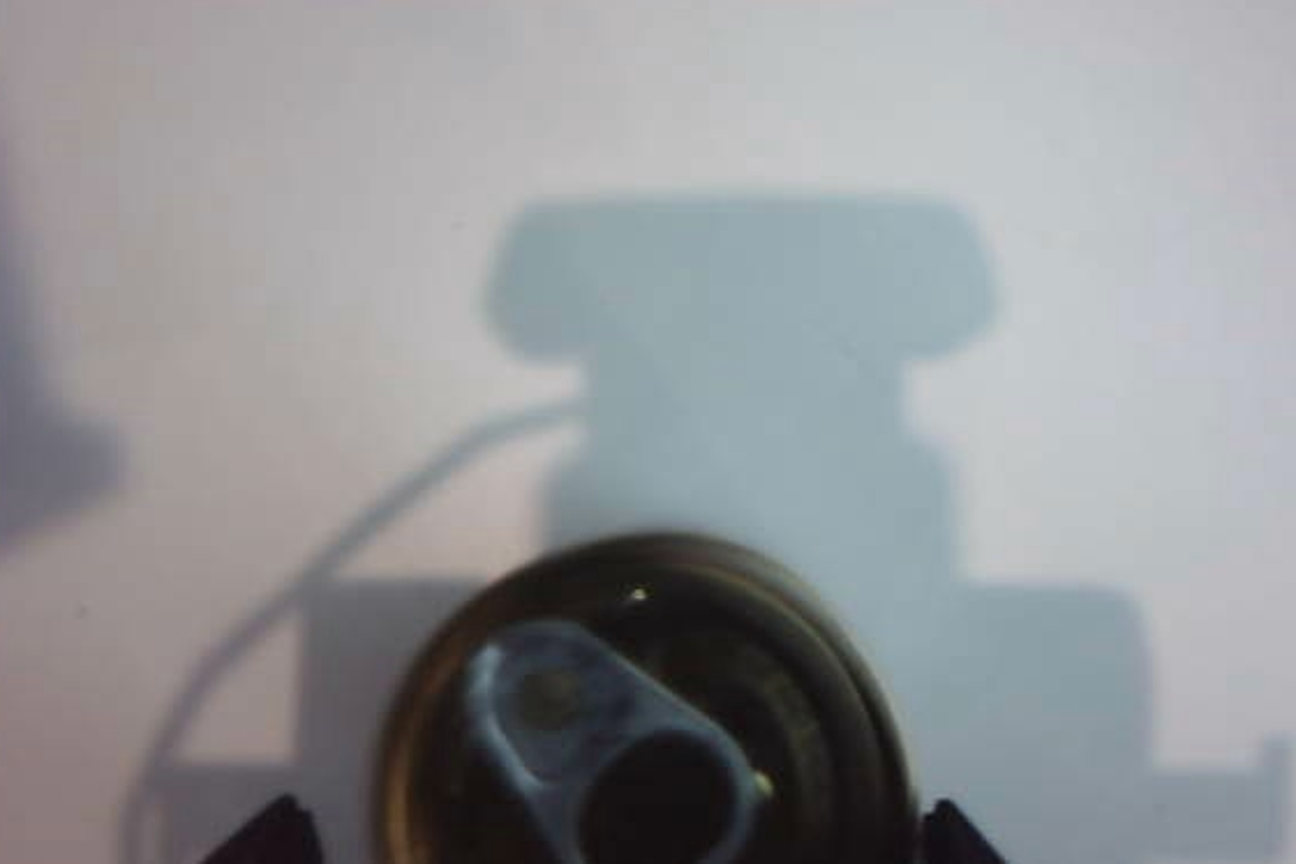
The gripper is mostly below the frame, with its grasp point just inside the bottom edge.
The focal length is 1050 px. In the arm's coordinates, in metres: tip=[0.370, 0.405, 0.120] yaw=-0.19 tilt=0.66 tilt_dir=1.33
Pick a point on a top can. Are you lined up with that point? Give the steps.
Top can: pixel (645, 786)
Spot straight below the gripper: (630, 811)
Error right in the image: about 0.002 m
Error up in the image: about 0.002 m
Image right, in the arm's axes = (cos(yaw), sin(yaw)) = (cos(-0.19), sin(-0.19)) = (0.982, -0.189)
Image up, in the arm's axes = (-sin(yaw), cos(yaw)) = (0.189, 0.982)
Move = error right * image right + error up * image up = 0.002 * (0.982, -0.189) + 0.002 * (0.189, 0.982) = (0.002, 0.002) m
Target = tip + move = (0.370, 0.405) + (0.002, 0.002) = (0.372, 0.407) m
Length of the move = sqrt(0.002^2 + 0.002^2) = 0.003 m
Lined up (within 0.02 m)? 0.003 < 0.02, so yes
